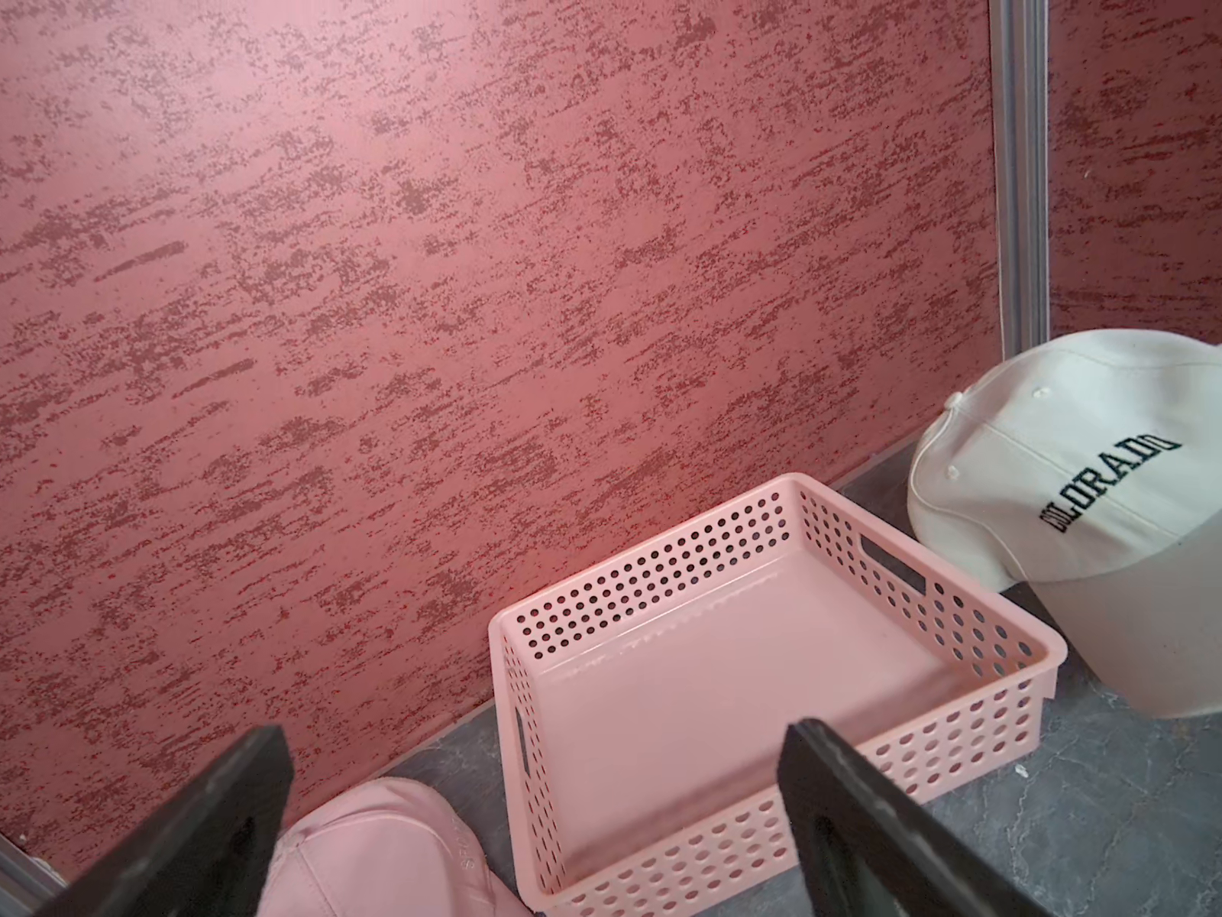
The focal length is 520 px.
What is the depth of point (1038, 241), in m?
0.604
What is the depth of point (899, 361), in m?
0.627
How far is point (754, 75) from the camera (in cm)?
47.6
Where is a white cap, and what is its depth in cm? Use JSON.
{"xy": [1077, 491], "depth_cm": 29.5}
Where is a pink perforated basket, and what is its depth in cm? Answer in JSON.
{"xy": [640, 571], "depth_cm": 51.9}
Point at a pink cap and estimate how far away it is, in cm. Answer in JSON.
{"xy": [378, 849], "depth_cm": 34.0}
